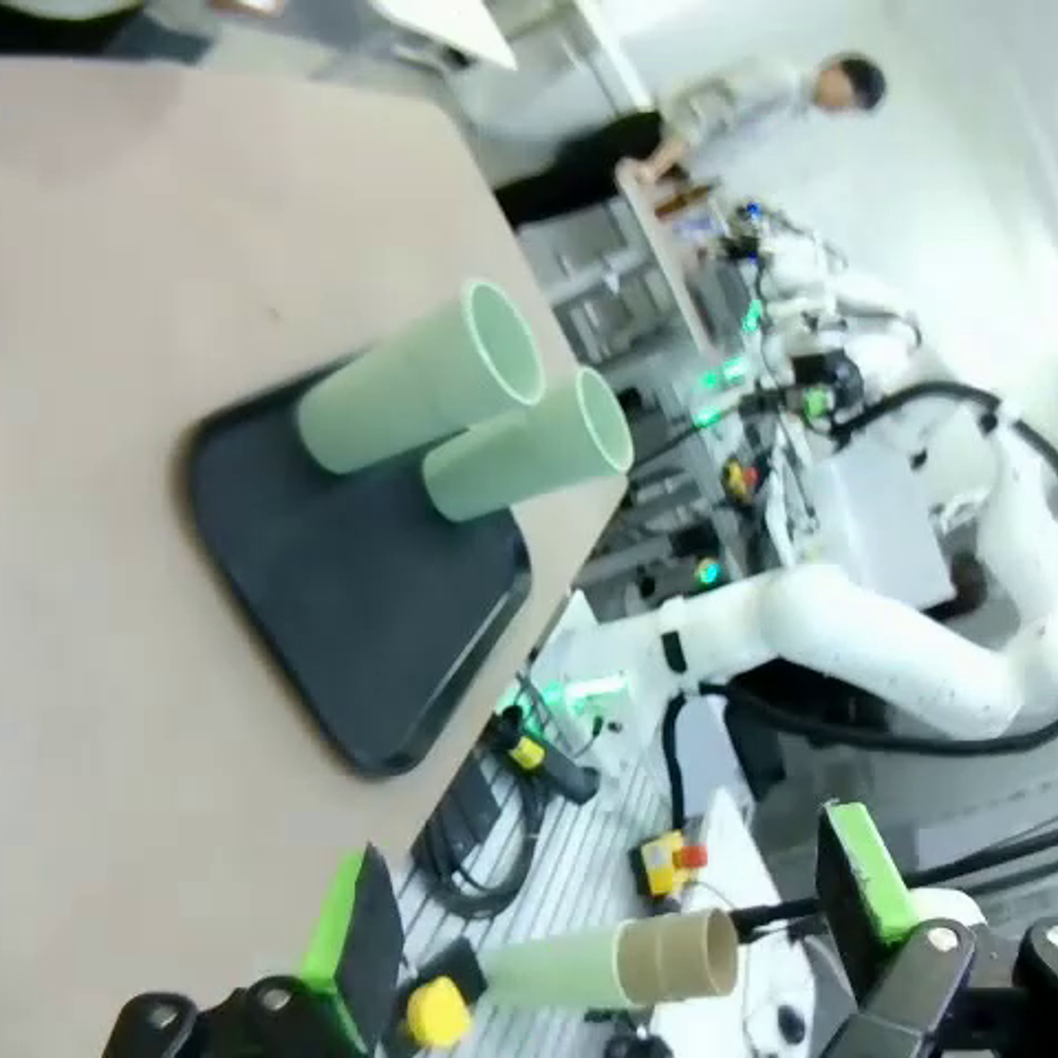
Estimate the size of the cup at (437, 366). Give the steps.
Actual span: about 17.4 cm
Edges: (296, 419), (529, 332)
Apparent span = sqrt((529 - 296)^2 + (419 - 332)^2) = 249 px
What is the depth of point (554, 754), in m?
0.909
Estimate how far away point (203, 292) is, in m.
0.491
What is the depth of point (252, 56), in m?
2.117
